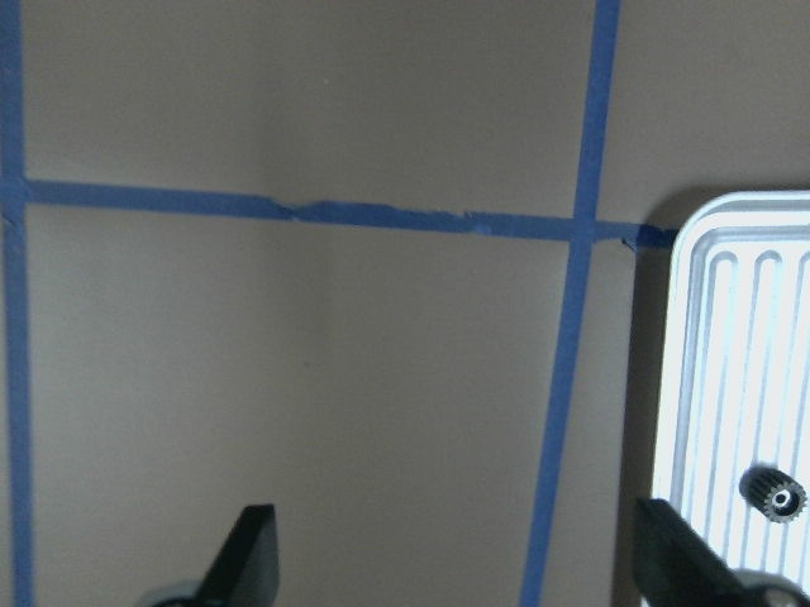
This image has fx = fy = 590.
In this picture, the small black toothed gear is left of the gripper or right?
right
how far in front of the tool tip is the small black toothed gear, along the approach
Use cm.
10.8
